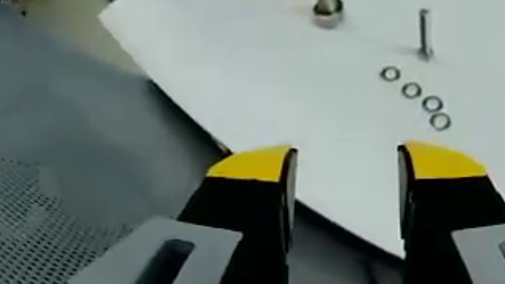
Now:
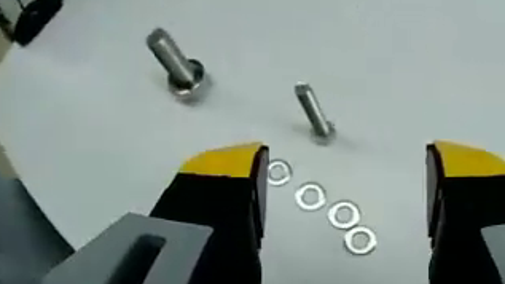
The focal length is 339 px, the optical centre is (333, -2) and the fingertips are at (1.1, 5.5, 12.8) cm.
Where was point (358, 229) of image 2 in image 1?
[442, 113]
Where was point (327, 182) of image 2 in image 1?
[425, 83]
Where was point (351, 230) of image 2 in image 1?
[436, 114]
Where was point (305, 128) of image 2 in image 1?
[413, 49]
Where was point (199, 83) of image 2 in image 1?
[338, 14]
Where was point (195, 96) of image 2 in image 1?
[332, 23]
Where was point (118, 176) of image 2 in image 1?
[259, 75]
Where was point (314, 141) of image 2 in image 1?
[419, 57]
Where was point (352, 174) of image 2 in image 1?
[444, 81]
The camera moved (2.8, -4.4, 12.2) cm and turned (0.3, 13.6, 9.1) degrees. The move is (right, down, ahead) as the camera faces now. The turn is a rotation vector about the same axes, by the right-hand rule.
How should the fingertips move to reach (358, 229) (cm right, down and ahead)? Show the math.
Match in image 1: (442, 113)
Lens distortion: too large to triangulate
Depth ≈ 16.6 cm
Right of the camera ≈ 1.5 cm
Down from the camera ≈ 13.7 cm
Offset = (right, down, depth) - fingertips = (1.5, 13.7, 16.6) - (1.1, 5.5, 12.8) = (0.4, 8.2, 3.8) cm
Would closing now pinch that exact spot? no
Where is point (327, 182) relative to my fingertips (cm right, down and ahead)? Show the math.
Match in image 1: (425, 83)
Lens distortion: too large to triangulate
Depth ≈ 19.2 cm
Right of the camera ≈ -0.4 cm
Down from the camera ≈ 11.7 cm
Offset = (right, down, depth) - fingertips = (-0.4, 11.7, 19.2) - (1.1, 5.5, 12.8) = (-1.5, 6.2, 6.4) cm
Would closing now pinch that exact spot? no
